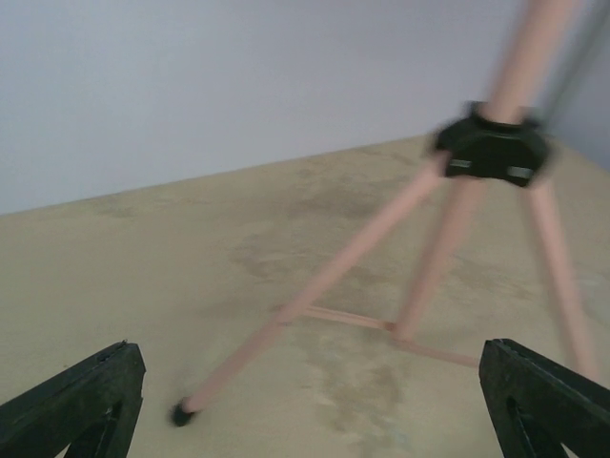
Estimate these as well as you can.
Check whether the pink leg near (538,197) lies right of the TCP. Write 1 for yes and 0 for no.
1
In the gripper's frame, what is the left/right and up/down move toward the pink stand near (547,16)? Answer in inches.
The gripper should go 4.0 inches to the right and 3.4 inches up.
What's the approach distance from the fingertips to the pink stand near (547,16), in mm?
Around 111 millimetres to go.
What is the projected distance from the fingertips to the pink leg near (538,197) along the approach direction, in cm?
11.7 centimetres more.
